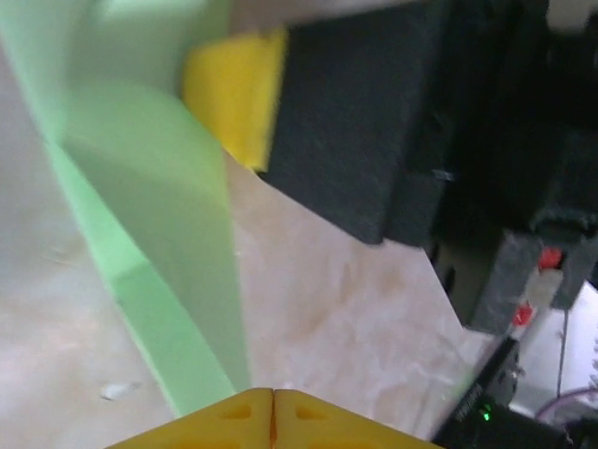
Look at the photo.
For this image, determine the depth of pixel (384, 251). (Unit: mm) Return JSON.
Answer: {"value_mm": 239}
Quick check: how far is pixel (384, 251) from pixel (547, 301) in mm? Return JSON.
Answer: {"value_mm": 138}
Calculate the distance from pixel (404, 35) to pixel (47, 269). (Unit: mm) Return JSON.
Answer: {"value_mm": 99}
Who's closer to the camera, pixel (404, 35) or pixel (332, 7)? Return JSON.
Answer: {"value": "pixel (404, 35)"}
Along the viewing direction, how far away is pixel (47, 269) in mm? Return JSON.
Answer: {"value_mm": 113}
